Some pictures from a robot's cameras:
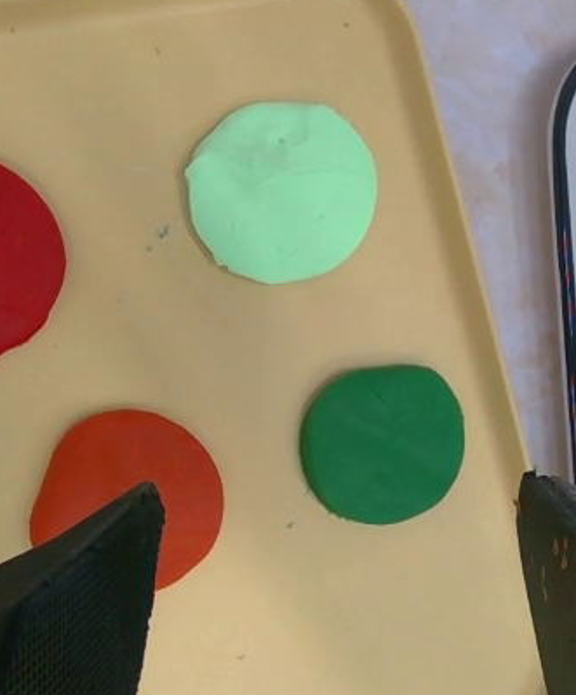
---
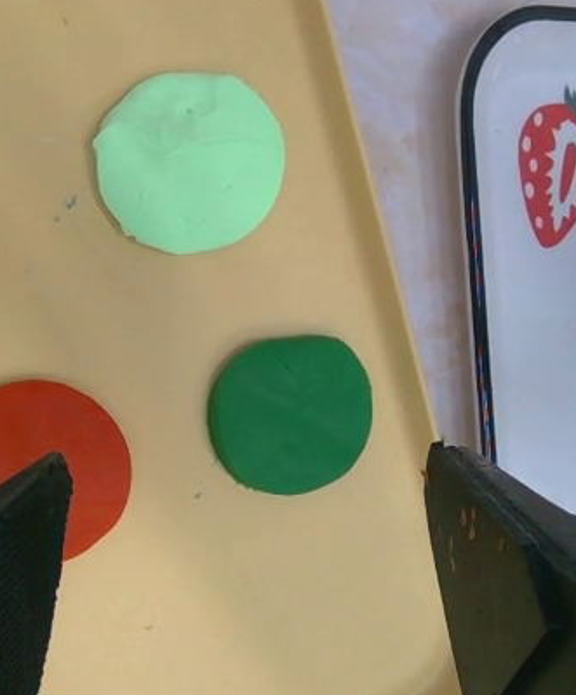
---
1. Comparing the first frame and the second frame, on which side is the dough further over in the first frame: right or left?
right
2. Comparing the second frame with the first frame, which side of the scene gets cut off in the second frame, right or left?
left
